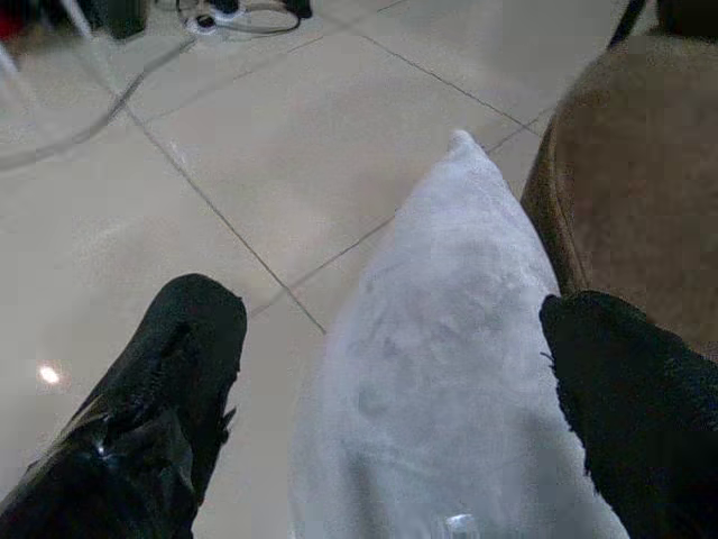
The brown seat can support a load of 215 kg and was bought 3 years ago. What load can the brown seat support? 215 kg
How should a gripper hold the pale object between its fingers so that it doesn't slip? Squeeze it firmly from both sides
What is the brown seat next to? The brown seat is next to the white pillow.
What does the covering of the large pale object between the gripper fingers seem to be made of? Soft fabric
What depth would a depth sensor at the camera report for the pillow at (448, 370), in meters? ~0.170 metres
